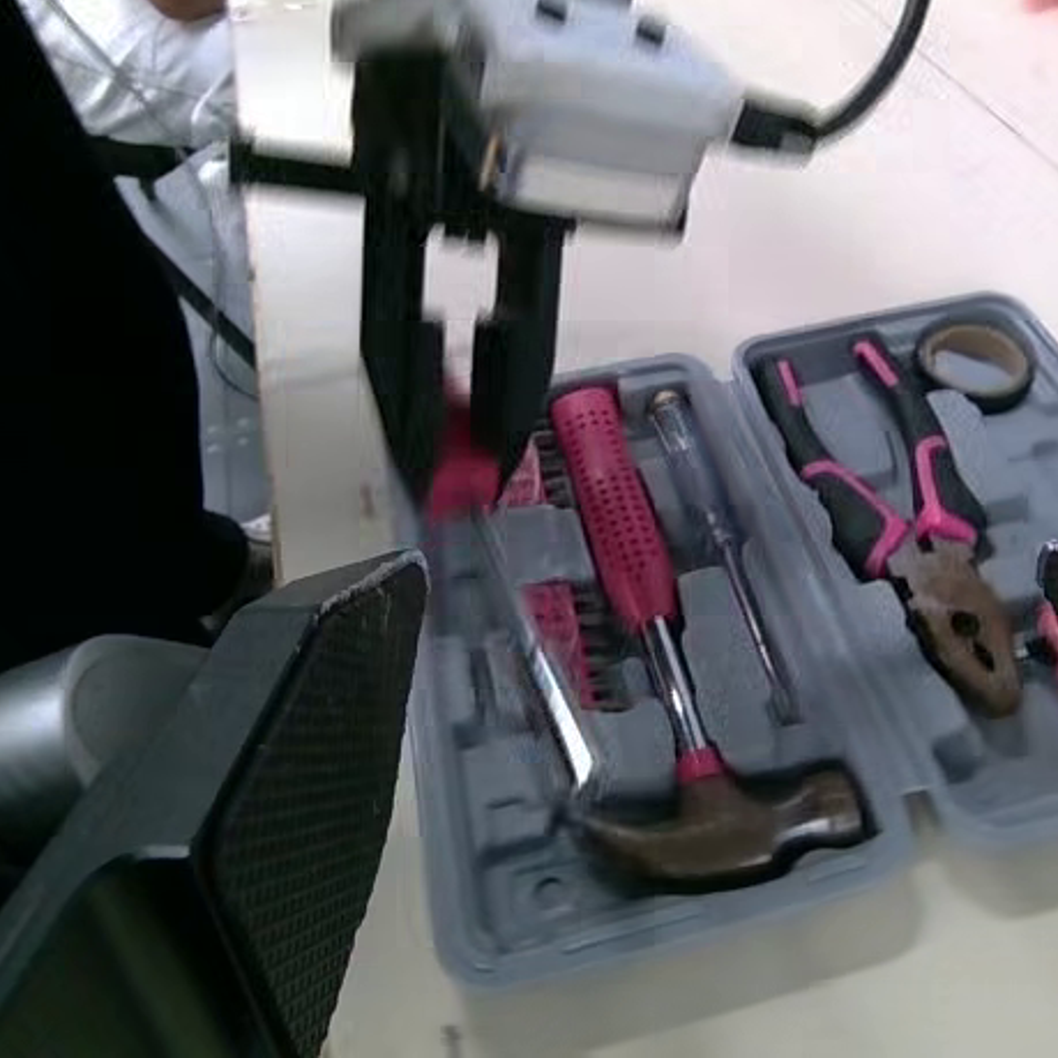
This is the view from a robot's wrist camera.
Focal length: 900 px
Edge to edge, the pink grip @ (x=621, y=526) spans 0.8 in.
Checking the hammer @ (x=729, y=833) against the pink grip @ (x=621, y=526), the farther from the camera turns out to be the pink grip.
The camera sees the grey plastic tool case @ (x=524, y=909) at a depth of 8.6 in.
